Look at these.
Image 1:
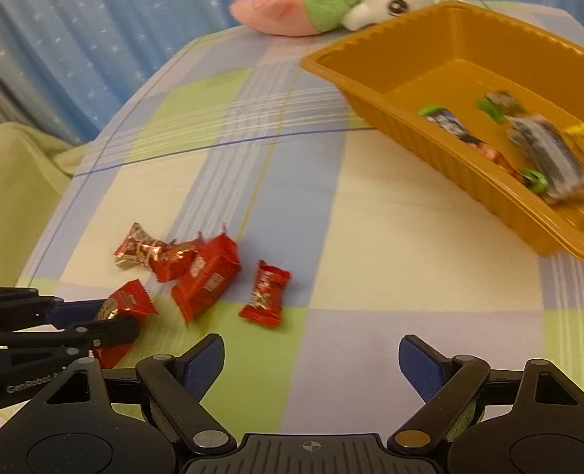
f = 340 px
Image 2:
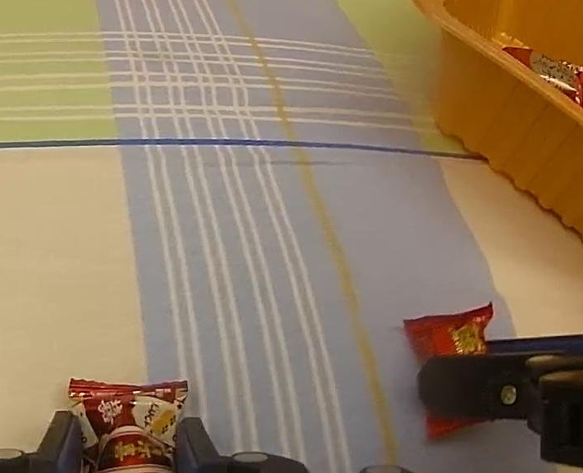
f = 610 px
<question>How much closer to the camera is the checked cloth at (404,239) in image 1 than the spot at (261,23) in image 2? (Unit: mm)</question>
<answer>103 mm</answer>
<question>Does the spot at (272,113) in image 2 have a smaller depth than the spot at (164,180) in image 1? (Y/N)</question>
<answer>Y</answer>
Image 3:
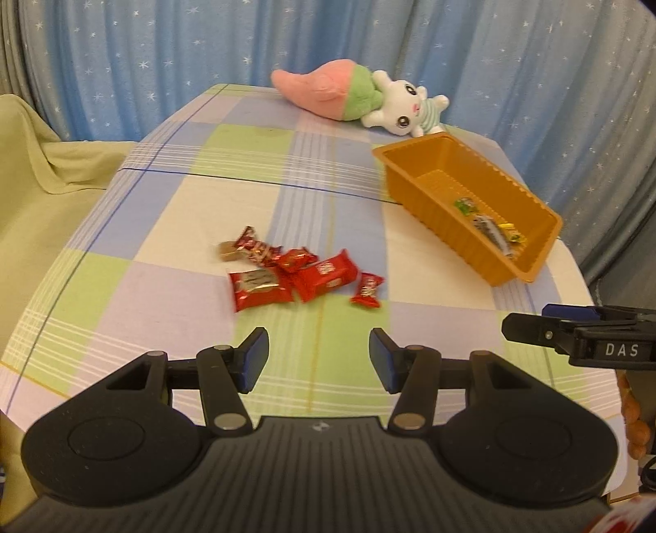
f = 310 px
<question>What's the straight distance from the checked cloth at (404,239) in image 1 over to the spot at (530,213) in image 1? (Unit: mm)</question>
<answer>96 mm</answer>
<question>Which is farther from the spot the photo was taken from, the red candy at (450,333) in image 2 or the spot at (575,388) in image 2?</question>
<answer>the red candy at (450,333) in image 2</answer>
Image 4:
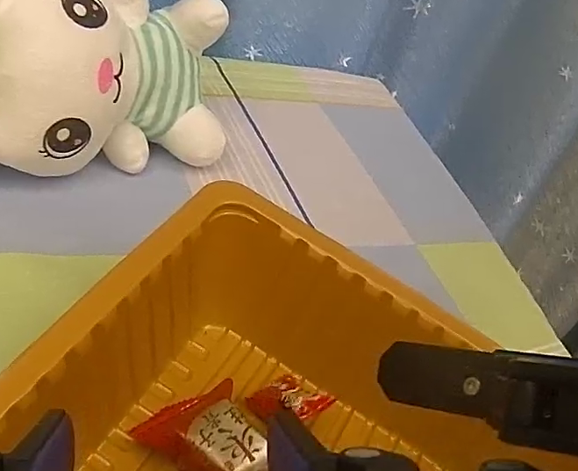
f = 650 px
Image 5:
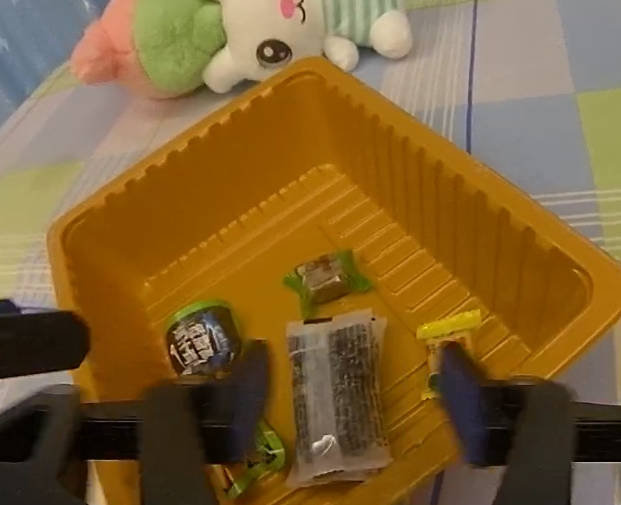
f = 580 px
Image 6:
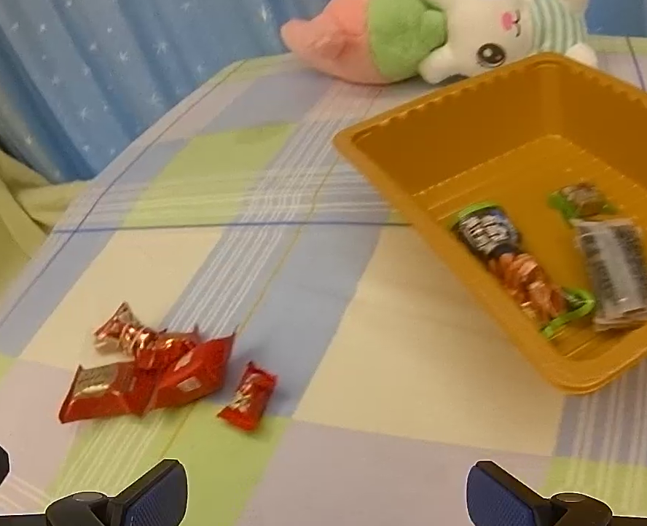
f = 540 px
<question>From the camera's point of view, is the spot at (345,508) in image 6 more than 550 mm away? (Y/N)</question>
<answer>N</answer>
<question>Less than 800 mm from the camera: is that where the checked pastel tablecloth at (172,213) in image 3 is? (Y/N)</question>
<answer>Y</answer>
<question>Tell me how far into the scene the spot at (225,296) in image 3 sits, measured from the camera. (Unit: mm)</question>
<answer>300 mm</answer>
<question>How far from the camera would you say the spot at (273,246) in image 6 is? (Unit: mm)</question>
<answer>435 mm</answer>
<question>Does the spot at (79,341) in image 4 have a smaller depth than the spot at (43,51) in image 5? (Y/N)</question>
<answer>Y</answer>
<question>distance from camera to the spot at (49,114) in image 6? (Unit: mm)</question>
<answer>1255 mm</answer>
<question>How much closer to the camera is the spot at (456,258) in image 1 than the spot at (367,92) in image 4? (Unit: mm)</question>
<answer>405 mm</answer>
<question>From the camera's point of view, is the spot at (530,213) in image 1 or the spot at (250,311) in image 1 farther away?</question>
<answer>the spot at (250,311) in image 1</answer>
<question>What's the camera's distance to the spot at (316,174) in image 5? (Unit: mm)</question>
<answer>393 mm</answer>
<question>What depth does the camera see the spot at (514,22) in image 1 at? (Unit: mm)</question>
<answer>234 mm</answer>
